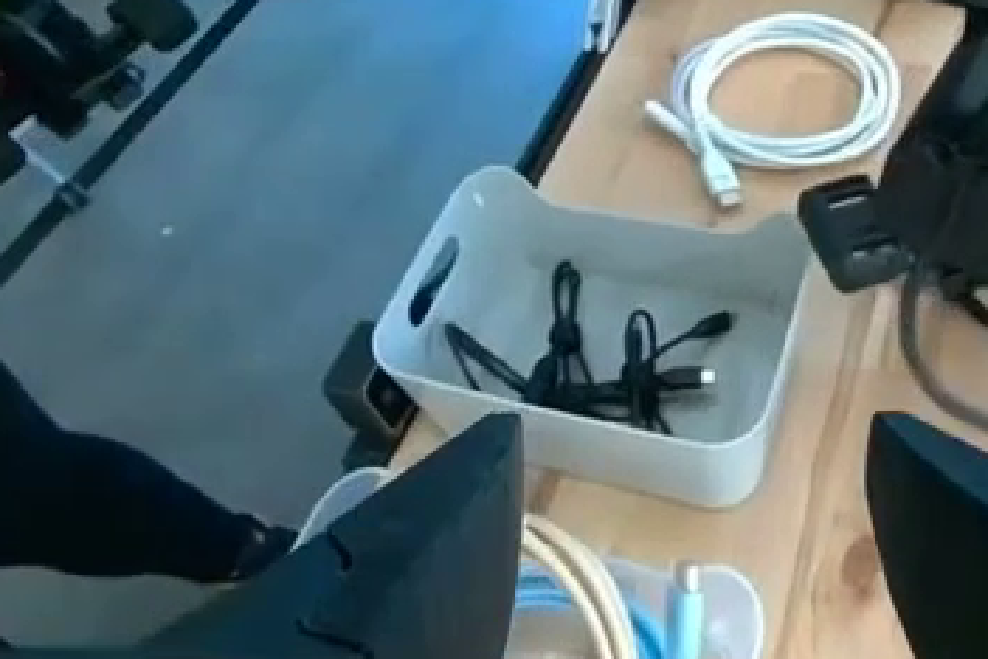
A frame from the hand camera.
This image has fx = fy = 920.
Say whether the white bin seen at (676, 271) is less than 20 cm from the pincer tips. (yes/no)
=> No
